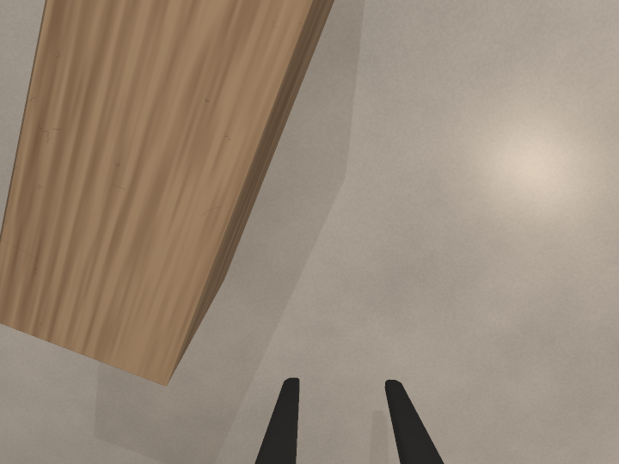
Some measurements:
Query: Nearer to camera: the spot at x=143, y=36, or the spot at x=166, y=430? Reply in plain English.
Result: The spot at x=143, y=36 is closer.
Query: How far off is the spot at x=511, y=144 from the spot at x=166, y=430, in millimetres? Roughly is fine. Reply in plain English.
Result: Around 155 mm.
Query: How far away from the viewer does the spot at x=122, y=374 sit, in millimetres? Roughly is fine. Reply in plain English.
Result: The depth is 168 mm.
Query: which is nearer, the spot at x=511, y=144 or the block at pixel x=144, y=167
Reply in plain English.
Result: The closer one is the block at pixel x=144, y=167.
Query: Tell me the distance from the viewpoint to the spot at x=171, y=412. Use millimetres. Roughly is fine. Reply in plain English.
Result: The depth is 173 mm.
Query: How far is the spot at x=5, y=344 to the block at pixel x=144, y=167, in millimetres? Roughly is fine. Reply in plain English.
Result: They're about 125 mm apart.
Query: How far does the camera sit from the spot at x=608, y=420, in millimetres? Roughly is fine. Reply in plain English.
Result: Roughly 162 mm.
